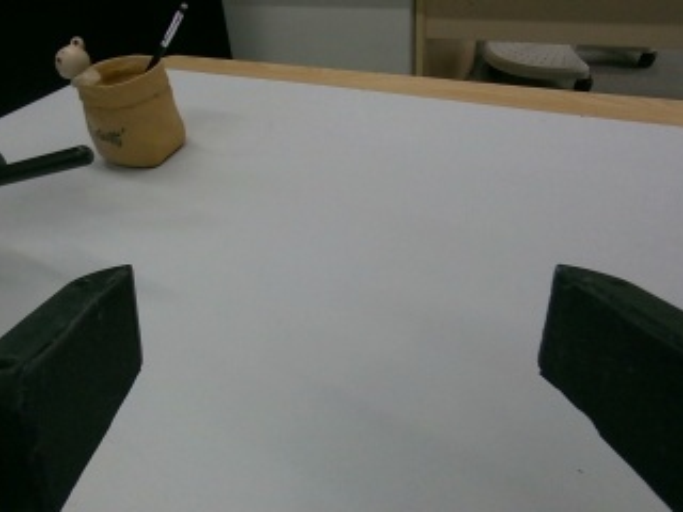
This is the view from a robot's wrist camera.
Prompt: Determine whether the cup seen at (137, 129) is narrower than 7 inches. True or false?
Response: True.

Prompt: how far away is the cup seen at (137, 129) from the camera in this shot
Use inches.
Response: 15.3 inches.

